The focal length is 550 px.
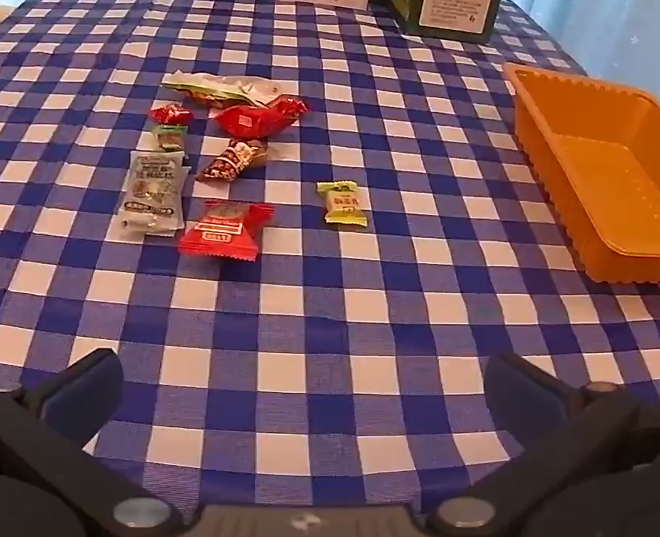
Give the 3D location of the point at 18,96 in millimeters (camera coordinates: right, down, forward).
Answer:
(-309, -166, 467)

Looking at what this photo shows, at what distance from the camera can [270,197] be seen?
0.426 meters

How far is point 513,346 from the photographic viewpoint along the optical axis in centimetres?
36.0

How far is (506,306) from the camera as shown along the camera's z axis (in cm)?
38.3

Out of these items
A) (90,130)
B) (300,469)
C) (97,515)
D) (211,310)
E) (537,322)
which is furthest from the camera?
(90,130)

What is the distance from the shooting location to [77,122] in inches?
17.77

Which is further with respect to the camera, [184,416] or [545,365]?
[545,365]

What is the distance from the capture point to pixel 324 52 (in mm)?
604

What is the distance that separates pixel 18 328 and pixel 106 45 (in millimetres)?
382

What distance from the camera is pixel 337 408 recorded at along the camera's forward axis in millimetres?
311

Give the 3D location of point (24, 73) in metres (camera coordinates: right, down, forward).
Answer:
(-0.324, -0.201, 0.495)

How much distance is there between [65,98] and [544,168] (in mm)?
460

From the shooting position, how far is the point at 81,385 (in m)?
0.106

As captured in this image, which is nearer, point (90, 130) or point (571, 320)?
point (571, 320)

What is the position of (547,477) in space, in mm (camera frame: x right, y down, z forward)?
(30, 29, 69)

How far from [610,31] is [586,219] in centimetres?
77.3

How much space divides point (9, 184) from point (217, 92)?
0.673 ft

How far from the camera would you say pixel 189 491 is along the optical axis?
262mm

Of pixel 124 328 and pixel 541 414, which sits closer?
pixel 541 414

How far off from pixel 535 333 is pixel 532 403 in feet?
0.917

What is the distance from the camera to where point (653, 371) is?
35.6 centimetres

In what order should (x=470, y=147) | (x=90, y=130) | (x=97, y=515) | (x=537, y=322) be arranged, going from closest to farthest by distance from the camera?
(x=97, y=515), (x=537, y=322), (x=90, y=130), (x=470, y=147)

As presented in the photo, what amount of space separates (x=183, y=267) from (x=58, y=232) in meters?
0.099
